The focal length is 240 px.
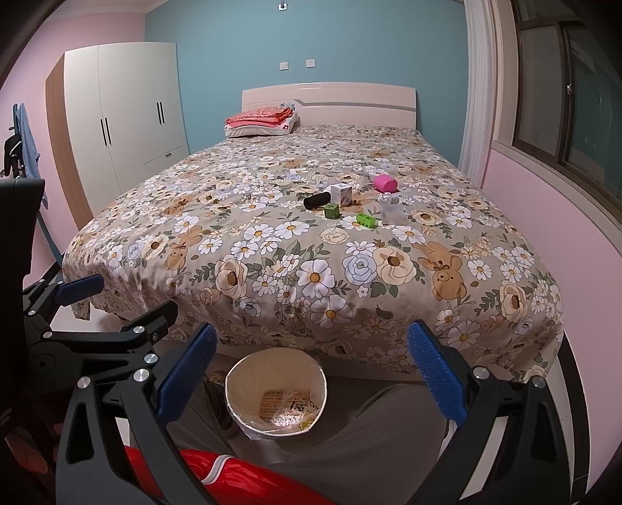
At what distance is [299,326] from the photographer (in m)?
0.459

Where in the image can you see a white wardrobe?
(128, 117)

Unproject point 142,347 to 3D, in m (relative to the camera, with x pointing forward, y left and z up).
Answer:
(0.092, 0.087, -0.046)

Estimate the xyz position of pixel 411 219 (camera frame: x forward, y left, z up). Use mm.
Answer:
(566, -250, 98)

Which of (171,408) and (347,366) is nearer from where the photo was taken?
(171,408)

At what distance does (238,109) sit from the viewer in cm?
211.5

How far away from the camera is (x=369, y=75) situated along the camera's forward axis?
5.631 ft

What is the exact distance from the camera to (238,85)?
76.38 inches

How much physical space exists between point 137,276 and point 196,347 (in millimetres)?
562

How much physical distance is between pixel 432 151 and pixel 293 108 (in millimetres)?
1403

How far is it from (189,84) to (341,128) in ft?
6.304

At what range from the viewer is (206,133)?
233.0 cm

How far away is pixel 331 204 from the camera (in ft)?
1.926

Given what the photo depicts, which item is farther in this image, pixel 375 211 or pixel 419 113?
pixel 419 113

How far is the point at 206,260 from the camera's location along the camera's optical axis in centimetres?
47.7

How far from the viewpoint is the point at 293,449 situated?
566 mm

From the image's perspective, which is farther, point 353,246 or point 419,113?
point 419,113

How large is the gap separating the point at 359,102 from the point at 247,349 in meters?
2.208

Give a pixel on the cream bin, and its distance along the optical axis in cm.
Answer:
(316, 385), 55.3 cm
